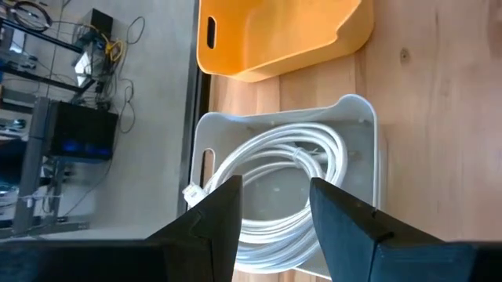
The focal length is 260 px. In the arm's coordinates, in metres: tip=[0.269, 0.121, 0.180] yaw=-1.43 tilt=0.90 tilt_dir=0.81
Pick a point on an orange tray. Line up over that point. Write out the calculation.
Orange tray: at (265, 37)
Where the gripper would land: (378, 208)
Offset right in the image: about -0.108 m
Offset up in the image: about 0.238 m
Image right, in the arm's axes = (cos(yaw), sin(yaw)) = (cos(-1.43), sin(-1.43)) = (0.140, -0.990)
Image up, in the arm's axes = (-sin(yaw), cos(yaw)) = (0.990, 0.140)
Move = offset right * image right + offset up * image up = -0.108 * (0.140, -0.990) + 0.238 * (0.990, 0.140) = (0.221, 0.140) m
New position = tip + move = (0.269, 0.121) + (0.221, 0.140) = (0.490, 0.261) m
Length of the move = sqrt(0.221^2 + 0.140^2) = 0.262 m
Lined up before moving (within 0.02 m)? 0.262 >= 0.02, so no
